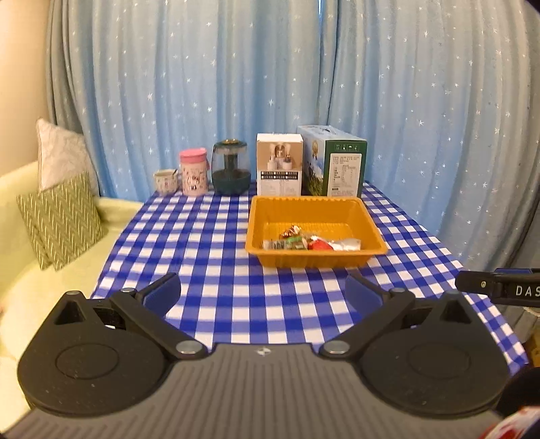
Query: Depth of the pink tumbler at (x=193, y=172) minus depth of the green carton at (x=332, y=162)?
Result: 12.6 cm
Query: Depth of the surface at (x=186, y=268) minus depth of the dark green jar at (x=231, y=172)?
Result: -30.5 cm
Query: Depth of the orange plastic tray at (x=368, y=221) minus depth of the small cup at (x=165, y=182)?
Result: -25.1 cm
